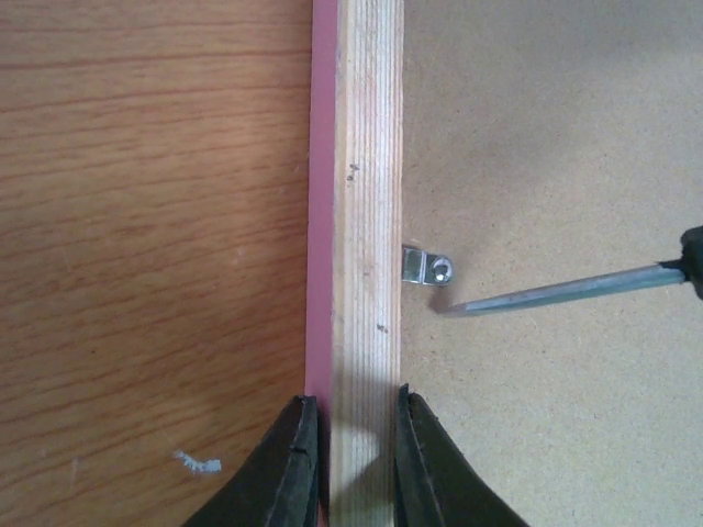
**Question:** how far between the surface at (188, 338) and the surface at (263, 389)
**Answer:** About 2cm apart.

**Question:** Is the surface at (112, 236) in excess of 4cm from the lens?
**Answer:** Yes.

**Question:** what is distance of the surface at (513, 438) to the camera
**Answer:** The surface at (513, 438) sits about 12cm away.

